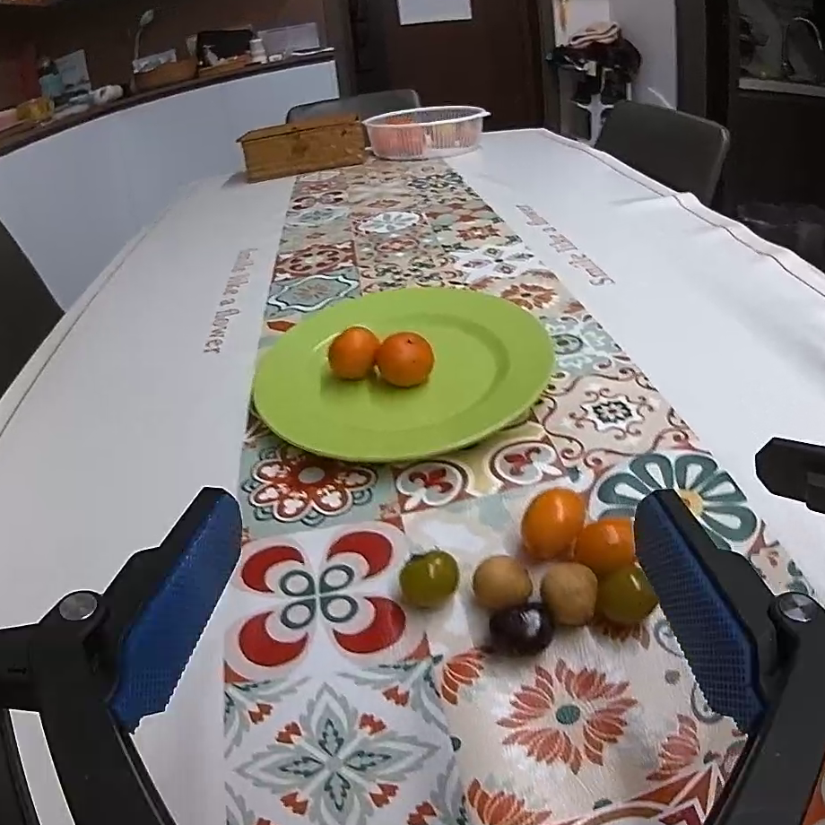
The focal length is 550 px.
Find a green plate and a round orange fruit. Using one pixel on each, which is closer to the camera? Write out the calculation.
Green plate: pixel (490, 348), depth ≈ 42.2 cm
Round orange fruit: pixel (406, 356), depth ≈ 37.7 cm
Depths: 37.7 < 42.2
Closer: round orange fruit
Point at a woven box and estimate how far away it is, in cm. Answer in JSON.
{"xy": [332, 142], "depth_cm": 105.6}
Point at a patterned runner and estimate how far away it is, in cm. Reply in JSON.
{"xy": [401, 761], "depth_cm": 17.6}
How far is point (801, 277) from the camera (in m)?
0.50
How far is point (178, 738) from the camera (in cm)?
18.0
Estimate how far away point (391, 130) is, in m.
1.05
